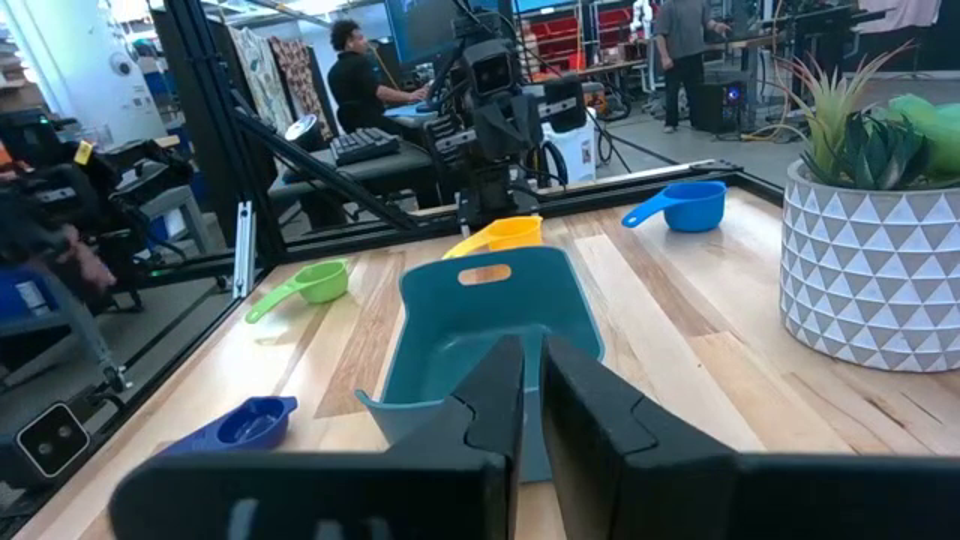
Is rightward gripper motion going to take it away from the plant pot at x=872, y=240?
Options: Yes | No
No
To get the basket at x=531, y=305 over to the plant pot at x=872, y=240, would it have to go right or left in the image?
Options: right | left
right
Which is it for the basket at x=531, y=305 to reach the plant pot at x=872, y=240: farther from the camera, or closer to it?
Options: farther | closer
closer
